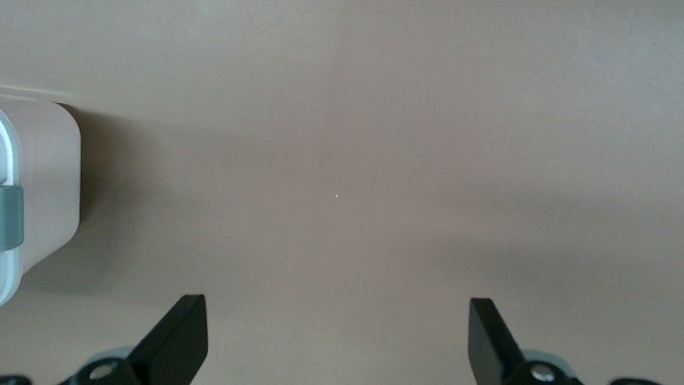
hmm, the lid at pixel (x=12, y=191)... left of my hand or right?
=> Left
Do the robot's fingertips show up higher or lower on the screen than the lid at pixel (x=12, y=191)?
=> Lower
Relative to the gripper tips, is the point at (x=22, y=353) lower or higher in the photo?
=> Lower
